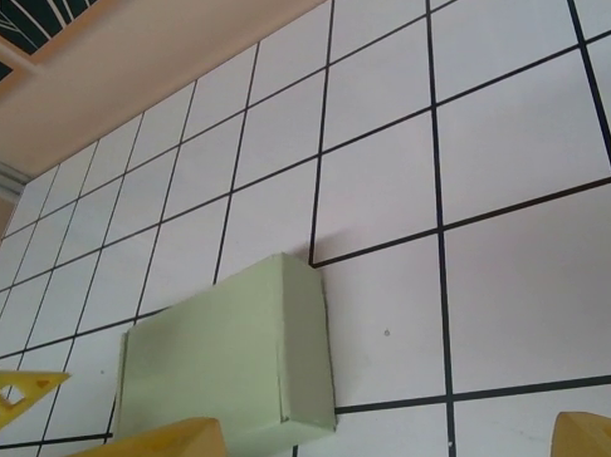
Prompt: For the box at (238, 354), is its width over 240 mm?
Response: no

Prompt: What's the range from the camera to the box at (238, 354)?
Response: 284 mm

